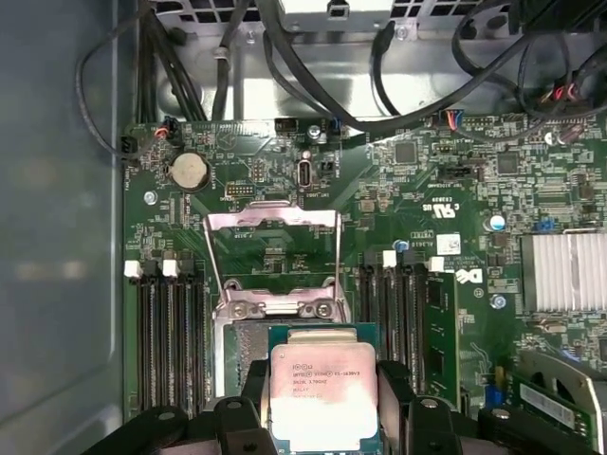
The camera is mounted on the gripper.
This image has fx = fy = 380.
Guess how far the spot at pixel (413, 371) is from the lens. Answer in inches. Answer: 8.1in
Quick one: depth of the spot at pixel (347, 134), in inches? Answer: 8.5in
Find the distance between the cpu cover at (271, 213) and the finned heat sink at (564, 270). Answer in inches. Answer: 6.4in
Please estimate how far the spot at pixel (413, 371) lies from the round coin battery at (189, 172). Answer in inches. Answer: 6.5in
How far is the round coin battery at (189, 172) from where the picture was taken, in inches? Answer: 8.3in
